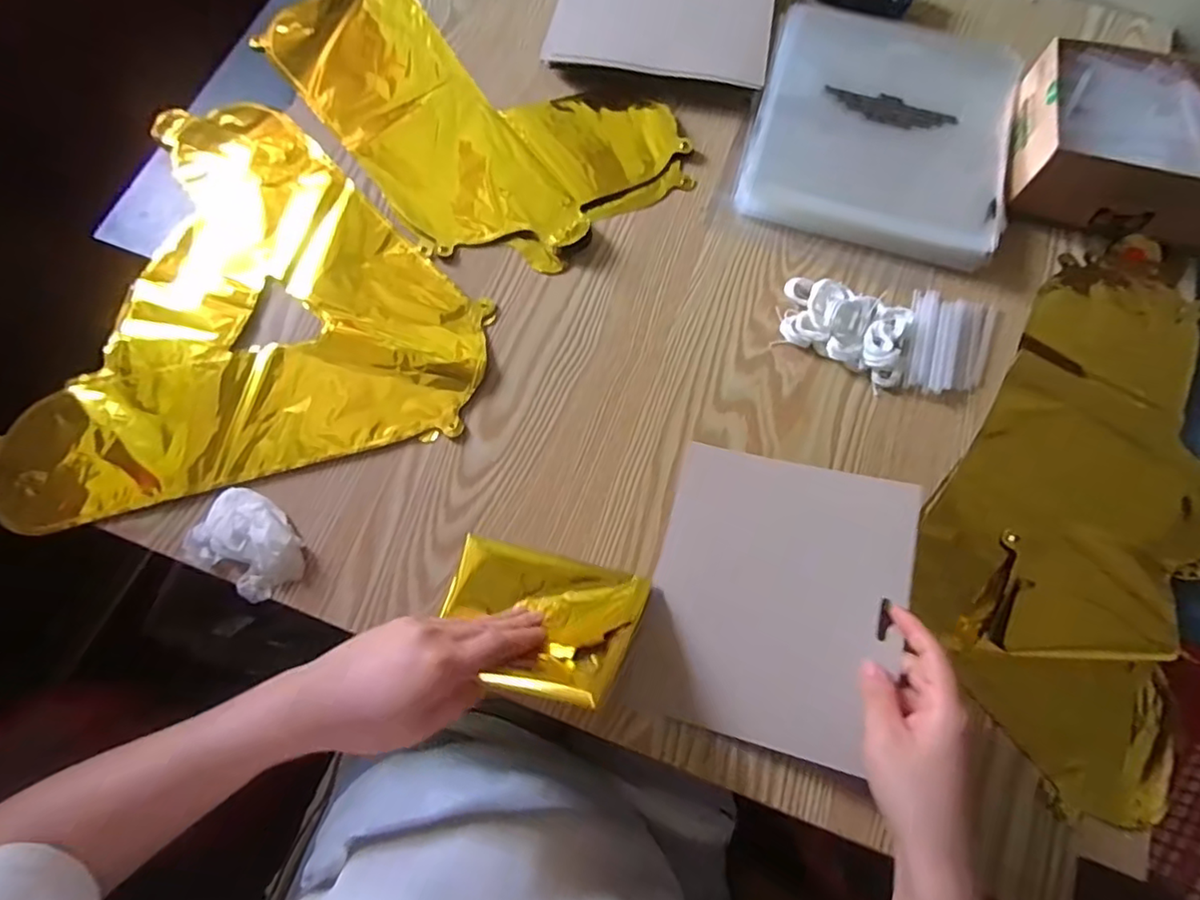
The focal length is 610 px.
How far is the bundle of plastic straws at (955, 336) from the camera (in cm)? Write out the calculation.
Edge pixels: (957, 299), (936, 395)
Real size ≈ 7.8 cm
Apparent size = √((957 − 936)² + (395 − 299)²) = 98 px
Distance = focal length × real size / apparent size = 610 × 7.8 / 98 = 48.6 cm
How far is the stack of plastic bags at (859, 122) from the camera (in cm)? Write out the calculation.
Edge pixels: (743, 151), (1005, 215)
Real size ≈ 23.6 cm
Apparent size = √((1005 − 743)² + (215 − 151)²) = 270 px
Distance = focal length × real size / apparent size = 610 × 23.6 / 270 = 53.3 cm
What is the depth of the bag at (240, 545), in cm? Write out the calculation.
Edge pixels: (212, 502), (302, 577)
Real size ≈ 8.2 cm
Apparent size = √((302 − 212)² + (577 − 502)²) = 117 px
Distance = focal length × real size / apparent size = 610 × 8.2 / 117 = 42.8 cm
